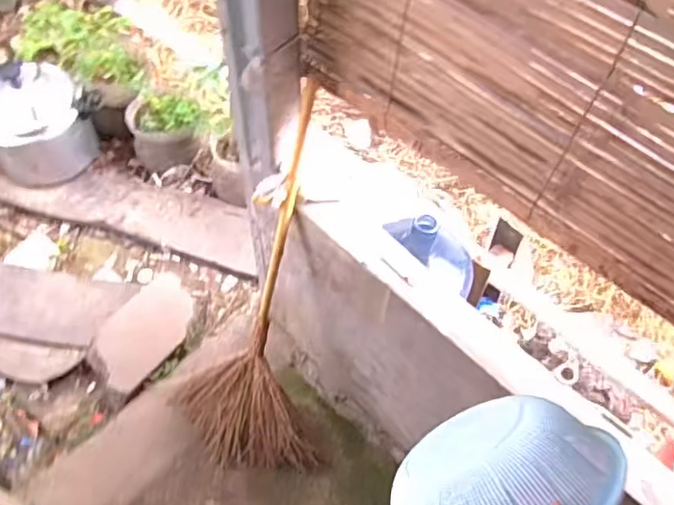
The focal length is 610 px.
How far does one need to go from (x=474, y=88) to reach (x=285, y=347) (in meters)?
0.996

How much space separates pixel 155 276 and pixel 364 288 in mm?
933

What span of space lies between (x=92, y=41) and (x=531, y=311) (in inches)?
64.22

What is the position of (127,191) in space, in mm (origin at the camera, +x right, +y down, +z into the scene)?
(-708, -207, 2059)

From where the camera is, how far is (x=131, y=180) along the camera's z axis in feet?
7.091

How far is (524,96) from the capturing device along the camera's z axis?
0.740 metres

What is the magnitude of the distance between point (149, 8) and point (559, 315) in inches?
78.37

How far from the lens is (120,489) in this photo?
4.698 feet

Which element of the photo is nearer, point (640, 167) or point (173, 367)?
point (640, 167)

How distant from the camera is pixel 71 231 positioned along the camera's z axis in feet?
6.517

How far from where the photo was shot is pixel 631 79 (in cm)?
62.2

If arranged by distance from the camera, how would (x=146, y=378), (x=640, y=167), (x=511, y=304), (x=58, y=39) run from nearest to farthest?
(x=640, y=167), (x=146, y=378), (x=511, y=304), (x=58, y=39)

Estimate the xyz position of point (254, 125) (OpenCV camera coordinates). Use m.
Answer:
(-0.143, -0.220, 1.059)

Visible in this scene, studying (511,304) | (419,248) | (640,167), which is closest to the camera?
(640,167)

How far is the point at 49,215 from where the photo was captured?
1.999 meters

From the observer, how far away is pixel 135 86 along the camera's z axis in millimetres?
2125

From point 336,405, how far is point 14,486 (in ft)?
2.623

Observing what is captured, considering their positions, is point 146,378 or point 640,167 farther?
point 146,378

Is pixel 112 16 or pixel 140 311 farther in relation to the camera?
pixel 112 16

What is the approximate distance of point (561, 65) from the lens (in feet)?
2.217

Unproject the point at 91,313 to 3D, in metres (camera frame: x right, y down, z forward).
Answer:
(-0.711, 0.177, 1.766)

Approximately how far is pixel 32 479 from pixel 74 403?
20.0 cm

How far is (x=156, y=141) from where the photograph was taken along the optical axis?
2.047 meters
